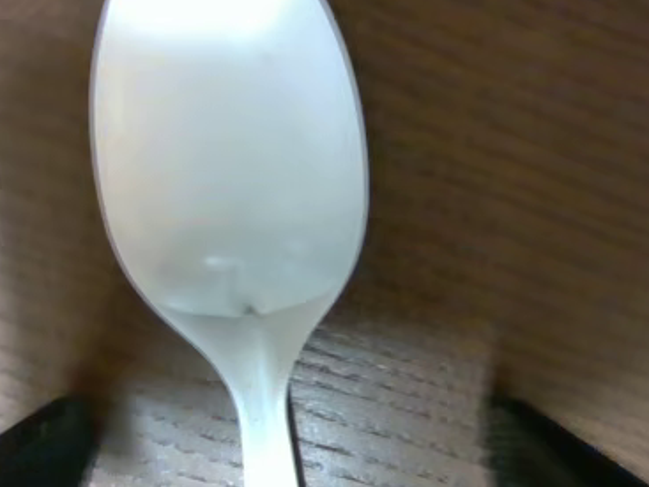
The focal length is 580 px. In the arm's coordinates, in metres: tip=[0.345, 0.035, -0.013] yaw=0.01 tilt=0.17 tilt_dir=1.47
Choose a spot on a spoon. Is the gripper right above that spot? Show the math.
Spoon: pixel (229, 126)
Going straight down, the gripper lands at: (276, 428)
Gap right in the picture ≈ -0.007 m
Gap up in the picture ≈ 0.049 m
Picture right, in the arm's axes = (cos(yaw), sin(yaw)) = (cos(0.01), sin(0.01)) = (1.000, 0.010)
Picture up, in the arm's axes = (-sin(yaw), cos(yaw)) = (-0.010, 1.000)
Move = gap right × picture right + gap up × picture up = -0.007 × (1.000, 0.010) + 0.049 × (-0.010, 1.000) = (-0.007, 0.049) m
Goal = tip + move = (0.345, 0.035) + (-0.007, 0.049) = (0.338, 0.084) m
Distance to move = √((-0.007)² + 0.049²) = 0.049 m
Lined up (within 0.02 m)? 0.049 ≥ 0.02, so no
